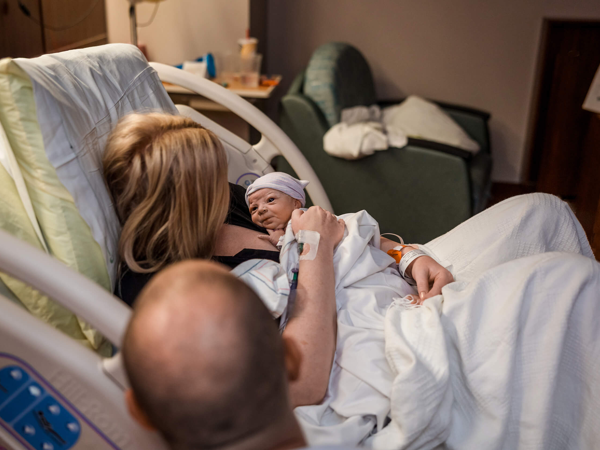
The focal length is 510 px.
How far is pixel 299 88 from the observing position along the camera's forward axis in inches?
111

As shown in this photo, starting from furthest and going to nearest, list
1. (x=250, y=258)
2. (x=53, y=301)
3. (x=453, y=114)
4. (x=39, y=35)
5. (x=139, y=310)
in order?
(x=453, y=114) → (x=39, y=35) → (x=250, y=258) → (x=53, y=301) → (x=139, y=310)

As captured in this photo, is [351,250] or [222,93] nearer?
[351,250]

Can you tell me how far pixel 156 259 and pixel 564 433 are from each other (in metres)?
0.79

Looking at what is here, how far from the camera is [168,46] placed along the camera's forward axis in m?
3.13

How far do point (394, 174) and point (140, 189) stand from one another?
1791 mm

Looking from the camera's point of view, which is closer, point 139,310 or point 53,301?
point 139,310

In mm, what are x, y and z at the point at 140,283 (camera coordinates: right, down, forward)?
(-308, 113, 991)

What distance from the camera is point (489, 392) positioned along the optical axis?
872 millimetres

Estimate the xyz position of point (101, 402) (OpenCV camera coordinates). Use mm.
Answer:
(-315, 281, 815)

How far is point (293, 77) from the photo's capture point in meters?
3.91

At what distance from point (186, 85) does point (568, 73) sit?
2.97m

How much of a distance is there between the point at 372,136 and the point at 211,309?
213cm

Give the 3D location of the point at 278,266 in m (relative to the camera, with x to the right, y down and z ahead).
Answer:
(-0.04, 0.08, 1.04)

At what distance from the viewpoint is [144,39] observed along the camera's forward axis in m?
3.13

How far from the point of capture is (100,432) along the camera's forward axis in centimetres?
85

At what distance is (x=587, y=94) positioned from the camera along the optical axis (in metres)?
3.43

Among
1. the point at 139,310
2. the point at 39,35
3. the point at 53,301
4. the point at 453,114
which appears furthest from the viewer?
the point at 453,114

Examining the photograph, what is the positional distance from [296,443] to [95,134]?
786 mm

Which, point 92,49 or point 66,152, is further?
point 92,49

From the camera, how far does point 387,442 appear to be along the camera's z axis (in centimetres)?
89

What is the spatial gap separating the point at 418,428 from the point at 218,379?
1.62 ft

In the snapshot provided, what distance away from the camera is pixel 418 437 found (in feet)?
2.91
